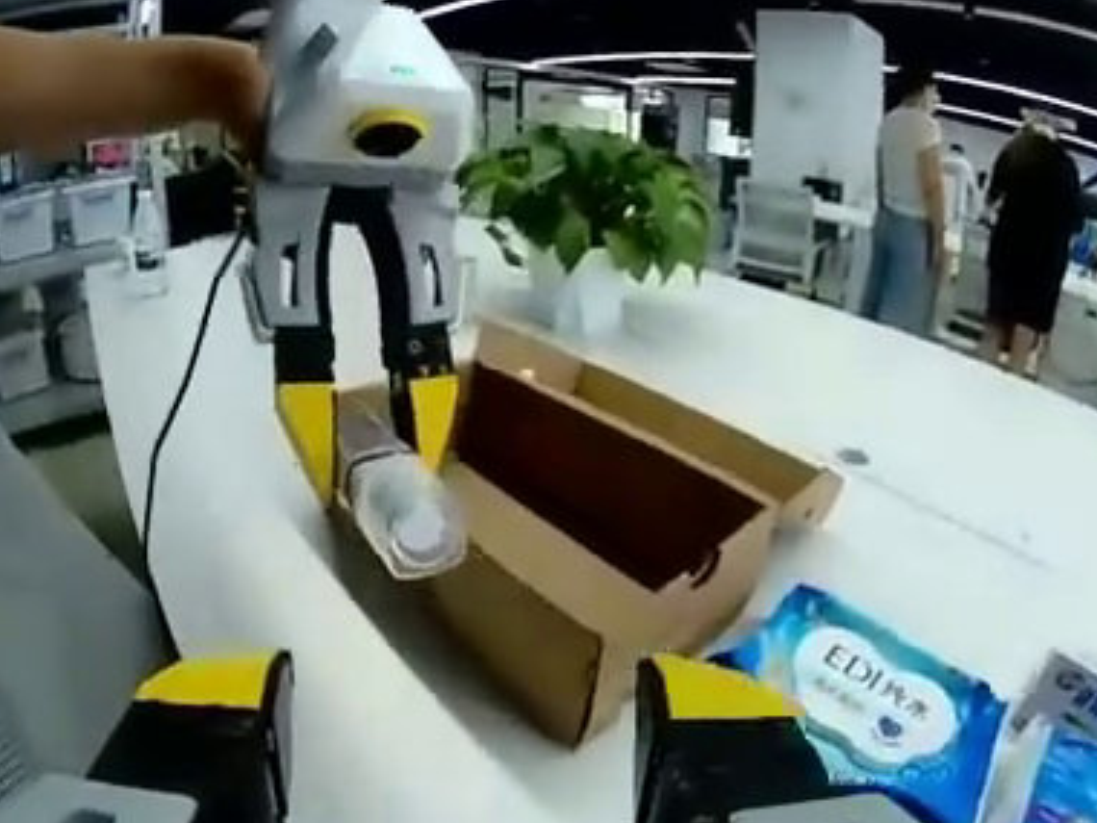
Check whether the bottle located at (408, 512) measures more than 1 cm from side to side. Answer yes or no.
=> Yes.
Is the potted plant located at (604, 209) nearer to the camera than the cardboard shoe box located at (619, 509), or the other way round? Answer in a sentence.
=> Of the cardboard shoe box located at (619, 509) and the potted plant located at (604, 209), nearest the camera position is the cardboard shoe box.
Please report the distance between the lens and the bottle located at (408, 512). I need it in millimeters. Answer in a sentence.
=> The bottle located at (408, 512) has a depth from the camera of 183 mm.
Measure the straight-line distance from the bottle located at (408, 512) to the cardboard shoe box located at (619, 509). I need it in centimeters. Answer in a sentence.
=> Measured in 3D, the distance from the bottle located at (408, 512) to the cardboard shoe box located at (619, 509) is 26.8 cm.
